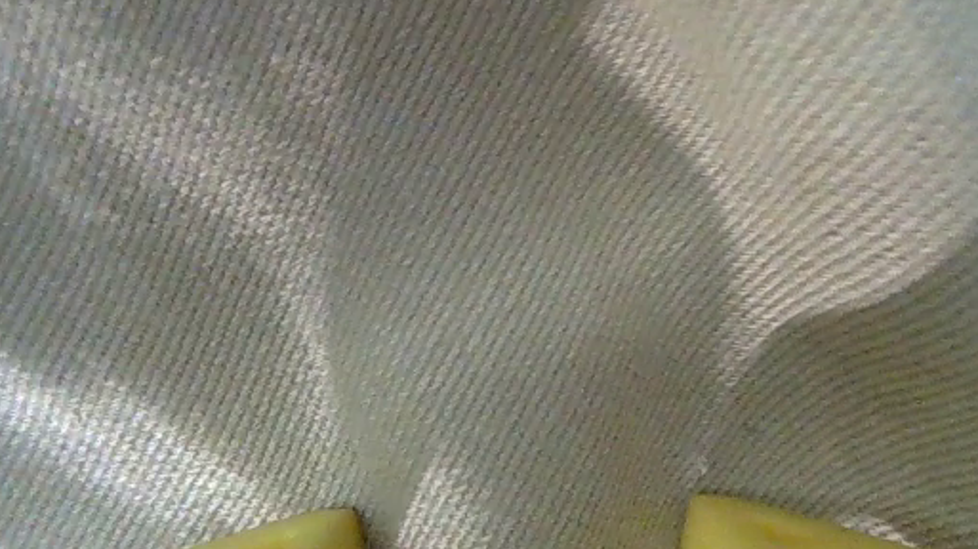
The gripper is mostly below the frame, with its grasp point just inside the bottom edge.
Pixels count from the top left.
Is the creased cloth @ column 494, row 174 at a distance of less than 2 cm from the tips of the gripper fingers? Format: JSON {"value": false}
